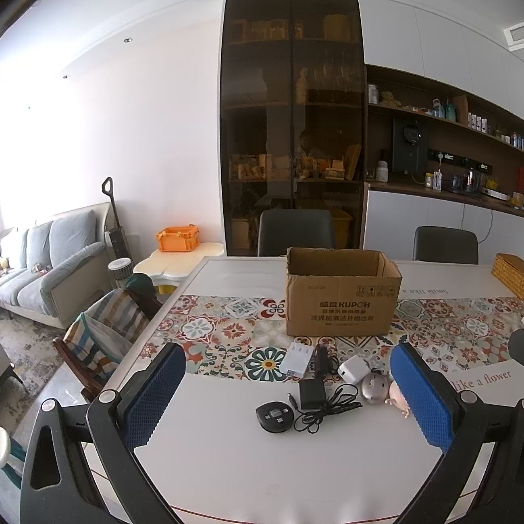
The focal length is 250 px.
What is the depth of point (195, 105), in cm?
144.4
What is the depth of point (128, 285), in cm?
61.4
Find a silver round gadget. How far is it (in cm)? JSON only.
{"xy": [373, 389], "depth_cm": 36.1}
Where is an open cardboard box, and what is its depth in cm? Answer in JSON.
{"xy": [343, 296], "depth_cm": 47.5}
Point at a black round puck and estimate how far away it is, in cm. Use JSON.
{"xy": [275, 415], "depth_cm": 32.6}
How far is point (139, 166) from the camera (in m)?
1.637
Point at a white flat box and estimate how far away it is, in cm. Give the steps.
Location: (298, 360)
Opposite edges: (285, 355), (309, 364)
Apparent size = sqrt((309 - 285)**2 + (364 - 355)**2) = 26 px
Actual size ~ 4.9 cm
Distance from the camera = focal length * actual size / apparent size = 250 * 4.9 / 26 = 47.1 cm
